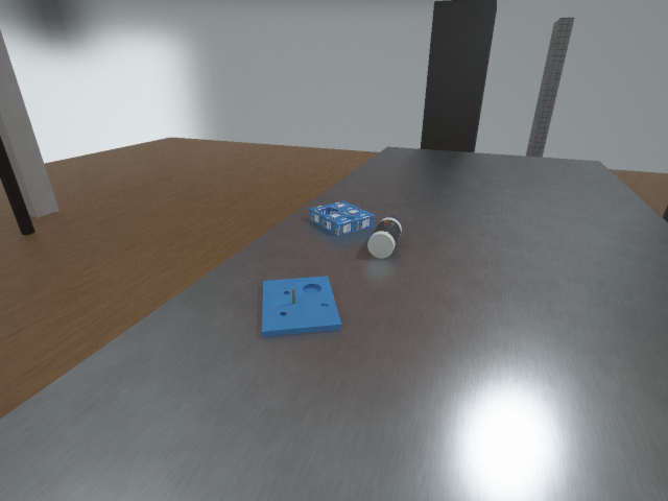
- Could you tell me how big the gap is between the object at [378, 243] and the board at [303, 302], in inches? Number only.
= 4.8
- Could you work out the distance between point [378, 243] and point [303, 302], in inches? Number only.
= 8.6
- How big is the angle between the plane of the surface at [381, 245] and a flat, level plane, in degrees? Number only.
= 90
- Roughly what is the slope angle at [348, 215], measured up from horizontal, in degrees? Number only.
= 2
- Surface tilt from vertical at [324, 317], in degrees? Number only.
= 90
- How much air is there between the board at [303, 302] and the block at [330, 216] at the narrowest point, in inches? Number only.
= 7.7
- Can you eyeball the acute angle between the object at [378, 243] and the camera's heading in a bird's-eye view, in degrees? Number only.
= 18
